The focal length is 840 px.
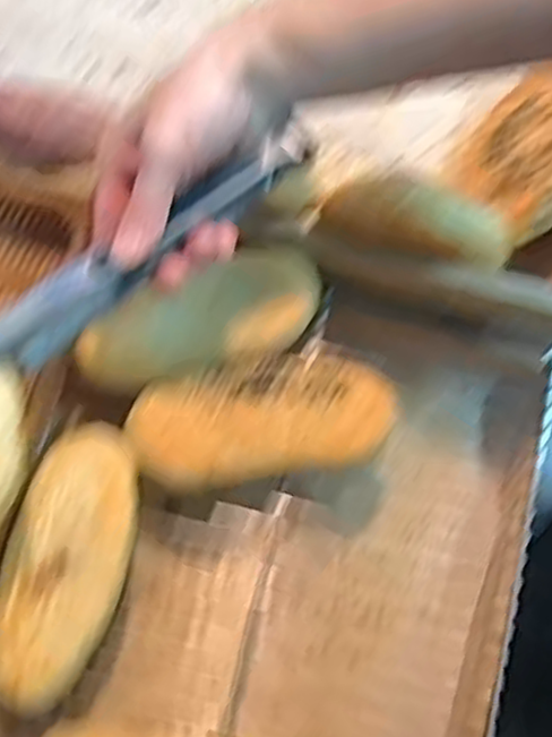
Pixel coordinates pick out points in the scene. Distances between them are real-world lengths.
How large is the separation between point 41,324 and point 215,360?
105 millimetres

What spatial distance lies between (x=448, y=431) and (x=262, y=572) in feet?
0.48

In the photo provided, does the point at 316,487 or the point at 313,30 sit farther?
the point at 316,487

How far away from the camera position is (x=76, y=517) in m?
0.47

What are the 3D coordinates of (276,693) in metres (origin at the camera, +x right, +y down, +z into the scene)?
(0.000, 0.198, 0.499)

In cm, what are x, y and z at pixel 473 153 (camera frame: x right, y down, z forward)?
(13.6, -14.7, 58.5)

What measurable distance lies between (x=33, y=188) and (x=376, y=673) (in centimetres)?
35.6

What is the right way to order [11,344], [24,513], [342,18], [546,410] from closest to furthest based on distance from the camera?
[342,18]
[11,344]
[24,513]
[546,410]

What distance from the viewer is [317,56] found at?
39.0 centimetres

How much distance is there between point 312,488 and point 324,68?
235mm

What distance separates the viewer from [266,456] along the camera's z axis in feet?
1.54

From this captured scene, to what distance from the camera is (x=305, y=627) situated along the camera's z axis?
1.676 ft

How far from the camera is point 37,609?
452mm

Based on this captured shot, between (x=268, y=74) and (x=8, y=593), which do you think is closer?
(x=268, y=74)

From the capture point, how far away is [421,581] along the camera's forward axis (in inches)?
20.15

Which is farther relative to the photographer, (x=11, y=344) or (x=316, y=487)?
(x=316, y=487)

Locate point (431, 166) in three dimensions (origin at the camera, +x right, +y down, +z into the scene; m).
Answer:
(0.110, -0.142, 0.600)

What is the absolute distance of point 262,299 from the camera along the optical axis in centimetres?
49.3

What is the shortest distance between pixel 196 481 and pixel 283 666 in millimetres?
132

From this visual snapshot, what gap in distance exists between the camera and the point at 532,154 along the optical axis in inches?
20.71

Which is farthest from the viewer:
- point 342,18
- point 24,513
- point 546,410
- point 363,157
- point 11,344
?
point 363,157

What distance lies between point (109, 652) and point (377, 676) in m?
0.16

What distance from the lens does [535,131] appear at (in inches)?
20.07
